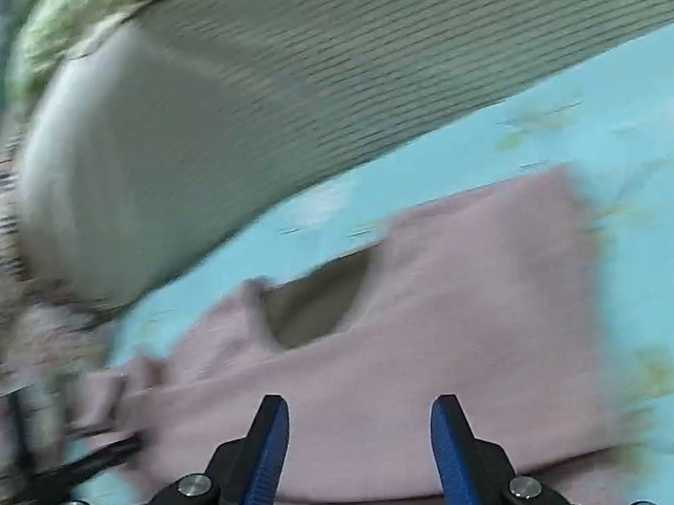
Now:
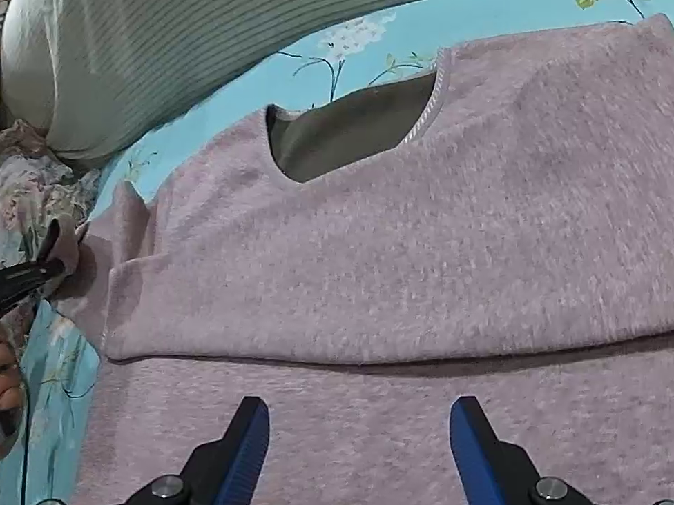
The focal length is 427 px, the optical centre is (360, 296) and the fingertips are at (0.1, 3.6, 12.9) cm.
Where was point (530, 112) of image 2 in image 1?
[459, 275]
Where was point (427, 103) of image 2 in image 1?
[383, 269]
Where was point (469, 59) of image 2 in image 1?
[411, 226]
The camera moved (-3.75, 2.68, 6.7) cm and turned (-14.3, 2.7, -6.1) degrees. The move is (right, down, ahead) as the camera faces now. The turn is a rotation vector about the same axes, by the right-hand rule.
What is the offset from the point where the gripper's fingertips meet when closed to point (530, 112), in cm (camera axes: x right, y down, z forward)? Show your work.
Match in image 1: (459, 275)
Lens distortion: too large to triangulate
Depth ≈ 21.9 cm
Right of the camera ≈ 9.9 cm
Down from the camera ≈ -10.8 cm
From the fingertips = (right, down, depth) - fingertips = (9.9, -10.8, 21.9) - (0.1, 3.6, 12.9) = (9.8, -14.4, 9.0) cm
Would closing now pinch that exact spot? no
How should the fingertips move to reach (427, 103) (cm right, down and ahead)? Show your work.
Match in image 1: (383, 269)
Lens distortion: too large to triangulate
Depth ≈ 27.5 cm
Right of the camera ≈ 4.8 cm
Down from the camera ≈ -13.6 cm
From the fingertips = (right, down, depth) - fingertips = (4.8, -13.6, 27.5) - (0.1, 3.6, 12.9) = (4.7, -17.2, 14.6) cm
Would closing now pinch that exact spot? no
